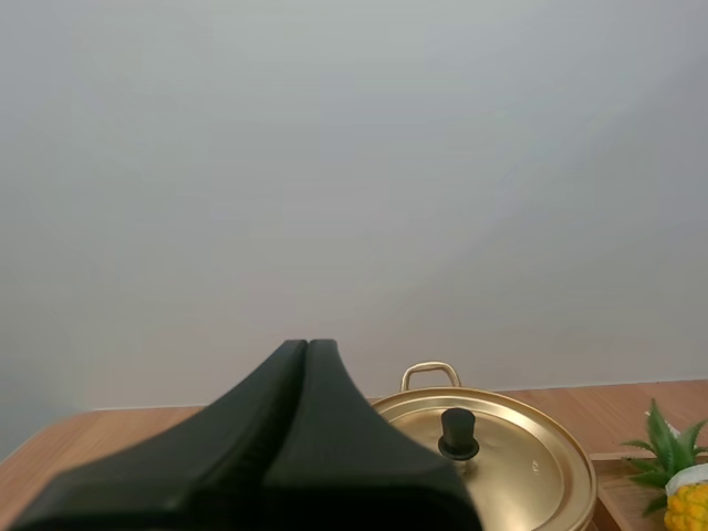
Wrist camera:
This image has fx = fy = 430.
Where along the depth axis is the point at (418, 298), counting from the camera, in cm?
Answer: 48cm
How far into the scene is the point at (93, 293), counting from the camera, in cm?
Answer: 48cm
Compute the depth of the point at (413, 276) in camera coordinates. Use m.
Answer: 0.48m
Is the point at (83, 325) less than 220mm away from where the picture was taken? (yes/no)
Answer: No
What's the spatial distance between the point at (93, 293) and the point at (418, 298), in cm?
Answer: 37cm
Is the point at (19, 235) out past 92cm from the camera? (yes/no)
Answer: No
